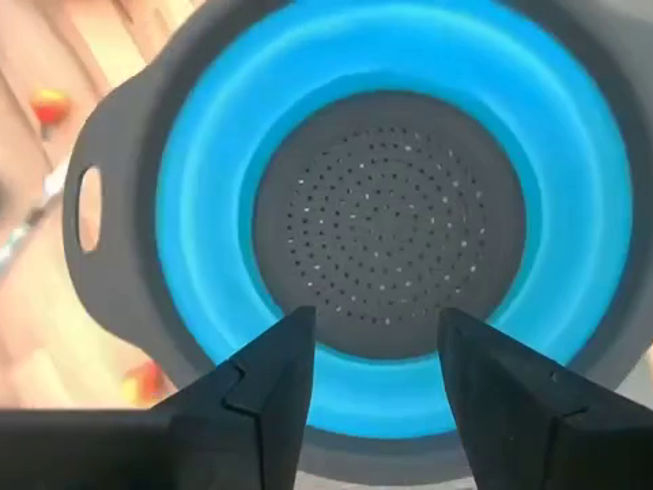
proximity winner point (517, 395) vs the colander at (387, 217): point (517, 395)
depth excess of point (363, 42) over point (456, 458) (centimetres): 5
point (506, 30) z-depth (centimetres): 18
